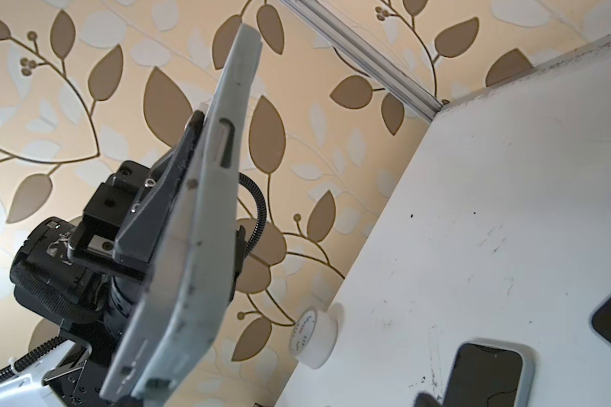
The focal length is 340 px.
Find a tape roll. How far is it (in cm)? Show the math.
Position in the image: (313, 336)
Edge pixels: (300, 363), (326, 312)
Size in the image = √((326 − 300)² + (363 − 312)²) = 57 px
Real size ≈ 9.5 cm
Depth = focal length × real size / size in the image = 340 × 9.5 / 57 = 56.7 cm
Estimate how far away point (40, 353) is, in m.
0.314
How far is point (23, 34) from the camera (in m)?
0.651
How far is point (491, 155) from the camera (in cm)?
49.8
